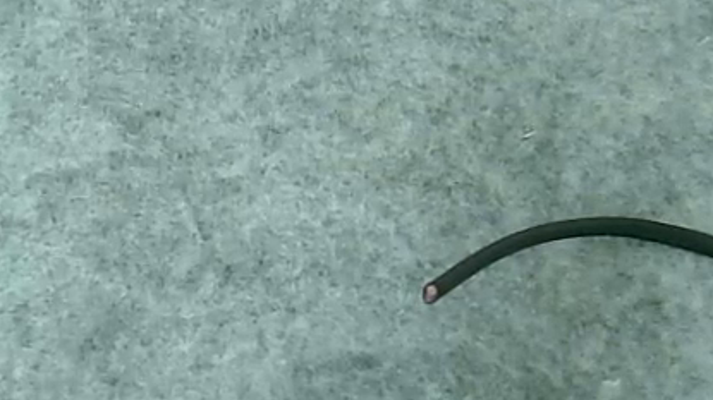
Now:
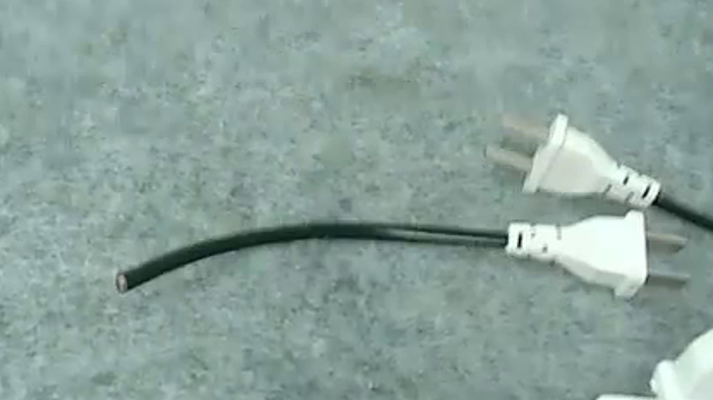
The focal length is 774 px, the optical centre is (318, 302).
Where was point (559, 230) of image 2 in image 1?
out of view
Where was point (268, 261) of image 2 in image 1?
[564, 253]
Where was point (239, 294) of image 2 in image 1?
[525, 288]
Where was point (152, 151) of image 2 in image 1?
[452, 69]
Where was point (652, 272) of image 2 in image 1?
out of view
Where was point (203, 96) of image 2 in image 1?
[525, 0]
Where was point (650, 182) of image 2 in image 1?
out of view
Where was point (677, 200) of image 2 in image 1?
out of view
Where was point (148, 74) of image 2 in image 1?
out of view
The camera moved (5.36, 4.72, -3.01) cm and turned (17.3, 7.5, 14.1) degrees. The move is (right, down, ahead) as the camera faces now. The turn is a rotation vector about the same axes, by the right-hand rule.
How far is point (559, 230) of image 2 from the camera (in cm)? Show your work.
In image 1: out of view, so can't triangulate
Depth by eye ≈ 23.0 cm
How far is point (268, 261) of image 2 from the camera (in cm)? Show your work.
In image 1: (564, 253)
Lens distortion: small
Without the rotation = (564, 253) rotated by (-17.3, -7.5, -14.1) degrees = (469, 440)
Disparity in x = 469 − 268 = 201 px
Pixels from centre = 469 − 318 = 151 px
Depth = (focal length × move right − pixels from centre × move ahead) ÷ disparity = (774 × 5.36 − 151 × (-3.01)) ÷ 201 = (4148.64 − (-454.51)) ÷ 201 = 4603.15 ÷ 201 = 22.9 cm
